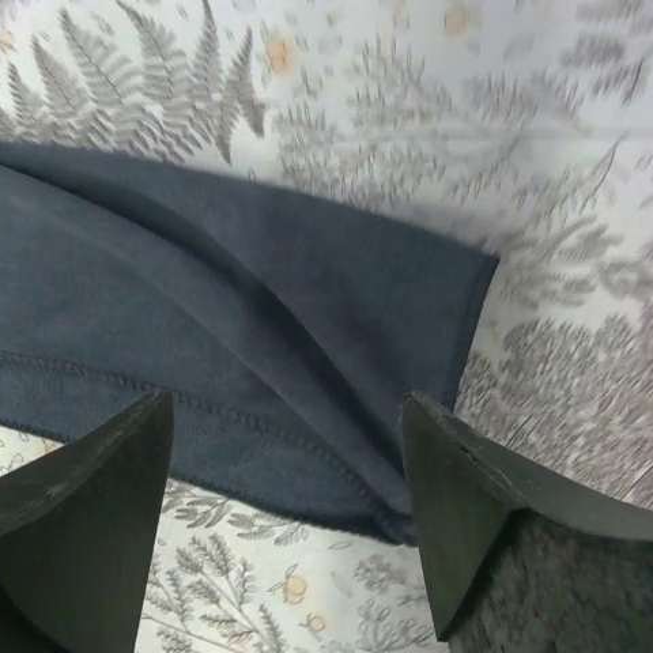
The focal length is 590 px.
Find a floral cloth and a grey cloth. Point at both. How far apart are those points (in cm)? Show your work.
Floral cloth: at (612, 136), depth ~ 24.1 cm
Grey cloth: at (12, 282), depth ~ 29.6 cm
Gap across the image ~ 27.8 cm
Depth gap = 29.6 - 24.1 = 5.5 cm
Distance = sqrt(gap across the image**2 + depth gap**2) = sqrt(27.8**2 + 5.5**2) = 28.3 cm
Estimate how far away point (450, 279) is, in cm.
25.4
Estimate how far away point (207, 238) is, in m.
0.265
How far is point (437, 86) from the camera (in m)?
0.254
